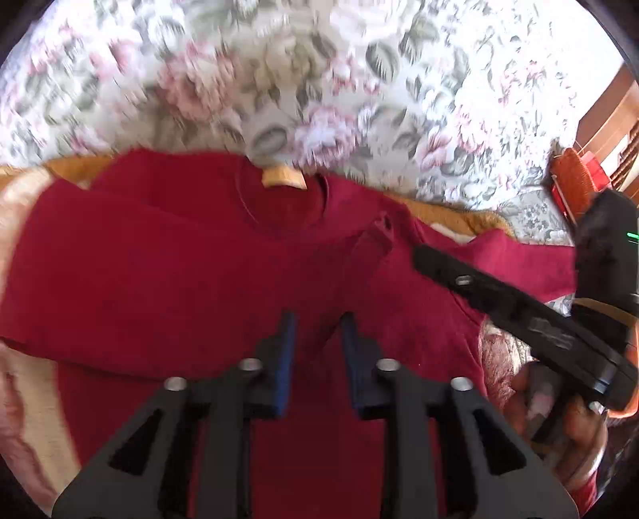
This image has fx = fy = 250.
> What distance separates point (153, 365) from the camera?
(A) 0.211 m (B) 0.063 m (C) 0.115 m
C
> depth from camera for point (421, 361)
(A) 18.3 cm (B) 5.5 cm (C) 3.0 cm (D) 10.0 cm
A
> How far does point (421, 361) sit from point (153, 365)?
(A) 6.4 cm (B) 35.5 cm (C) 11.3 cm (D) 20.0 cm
D
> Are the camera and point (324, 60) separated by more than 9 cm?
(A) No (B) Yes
B
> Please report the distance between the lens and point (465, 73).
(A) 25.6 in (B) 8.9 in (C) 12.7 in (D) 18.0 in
B
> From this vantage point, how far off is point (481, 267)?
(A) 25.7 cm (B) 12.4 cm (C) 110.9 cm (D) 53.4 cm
A
